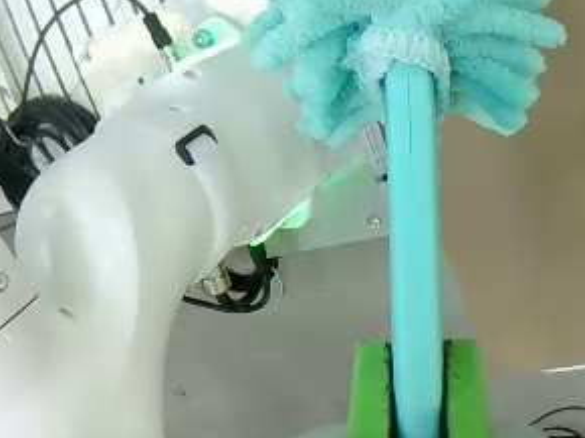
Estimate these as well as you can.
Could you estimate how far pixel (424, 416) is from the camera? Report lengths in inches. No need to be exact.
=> 5in
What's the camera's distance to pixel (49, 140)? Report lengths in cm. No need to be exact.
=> 74cm
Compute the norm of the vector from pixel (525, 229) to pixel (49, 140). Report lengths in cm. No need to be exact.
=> 52cm
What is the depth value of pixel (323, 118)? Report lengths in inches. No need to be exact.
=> 6in
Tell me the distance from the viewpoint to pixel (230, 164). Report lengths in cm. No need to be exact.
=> 41cm
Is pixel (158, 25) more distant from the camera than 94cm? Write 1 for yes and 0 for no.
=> 0
